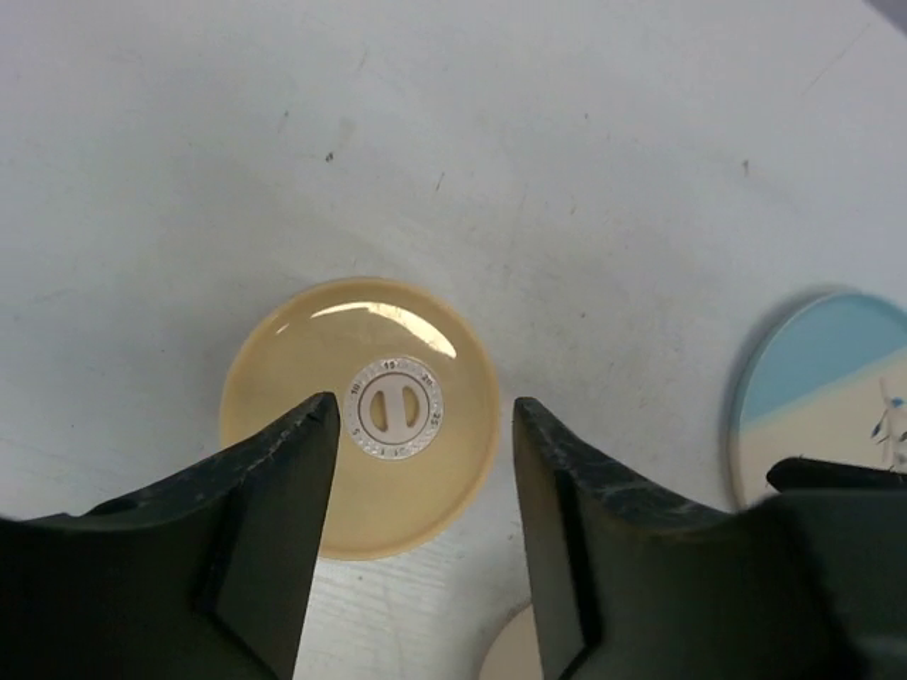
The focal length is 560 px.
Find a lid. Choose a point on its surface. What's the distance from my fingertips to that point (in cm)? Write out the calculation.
Where the fingertips would meet: at (422, 408), depth: about 14.9 cm
Lid: at (407, 371), depth: about 23.5 cm
Forward = object depth - fingertip depth = 23.5 - 14.9 = 8.6 cm
Right of the fingertips: about -1.0 cm
Down from the fingertips: about -0.6 cm
Distance = sqrt(forward^2 + right^2 + down^2) = sqrt(8.6^2 + (-1.0)^2 + (-0.6)^2) = 8.7 cm
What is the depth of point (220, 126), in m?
0.277
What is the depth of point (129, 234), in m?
0.264
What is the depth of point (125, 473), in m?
0.263
